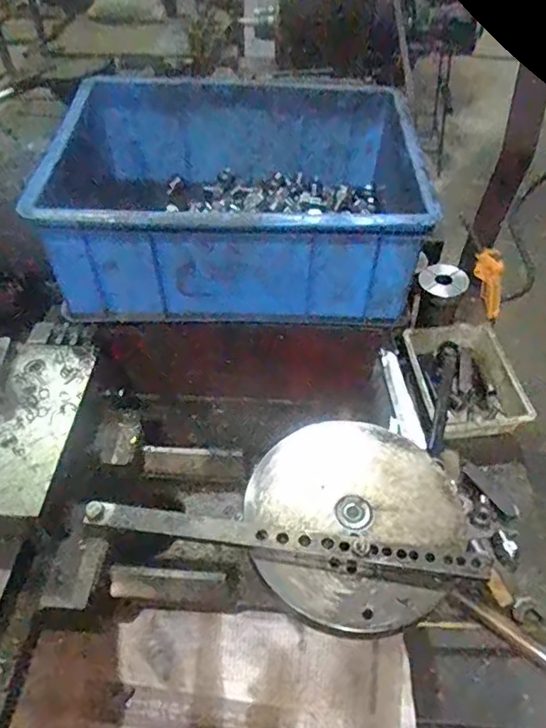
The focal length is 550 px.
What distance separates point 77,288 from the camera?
603 millimetres

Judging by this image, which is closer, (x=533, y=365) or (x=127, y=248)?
(x=127, y=248)

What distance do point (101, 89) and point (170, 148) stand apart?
0.401 feet

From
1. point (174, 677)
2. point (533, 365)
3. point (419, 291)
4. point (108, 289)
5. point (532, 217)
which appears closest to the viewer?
point (174, 677)

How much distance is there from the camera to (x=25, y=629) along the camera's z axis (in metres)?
0.432

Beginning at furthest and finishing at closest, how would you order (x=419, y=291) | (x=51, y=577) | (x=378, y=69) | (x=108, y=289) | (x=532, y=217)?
(x=532, y=217) > (x=378, y=69) > (x=419, y=291) > (x=108, y=289) > (x=51, y=577)

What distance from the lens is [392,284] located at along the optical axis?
59.5 centimetres

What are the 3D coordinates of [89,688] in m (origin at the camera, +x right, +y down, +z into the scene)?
(-0.172, 0.305, 0.522)

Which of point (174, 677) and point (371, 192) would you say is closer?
point (174, 677)

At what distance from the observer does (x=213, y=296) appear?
620 millimetres

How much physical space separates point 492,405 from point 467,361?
0.071 m

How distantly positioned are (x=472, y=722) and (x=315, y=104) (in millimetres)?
732

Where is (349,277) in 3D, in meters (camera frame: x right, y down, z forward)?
(0.080, -0.091, 0.584)

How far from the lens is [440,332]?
0.793 m

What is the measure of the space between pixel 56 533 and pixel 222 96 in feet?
1.911

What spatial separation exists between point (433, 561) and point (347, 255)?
0.967 ft

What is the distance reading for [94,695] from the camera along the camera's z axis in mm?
520

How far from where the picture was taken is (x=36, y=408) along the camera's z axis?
19.89 inches

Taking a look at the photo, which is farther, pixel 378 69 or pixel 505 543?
pixel 378 69

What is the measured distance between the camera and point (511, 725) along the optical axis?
51.3cm

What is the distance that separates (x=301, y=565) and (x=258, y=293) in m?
0.292

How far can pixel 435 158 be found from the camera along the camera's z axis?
8.704ft

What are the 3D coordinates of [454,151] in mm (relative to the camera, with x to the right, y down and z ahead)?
(876, -1031, 2667)
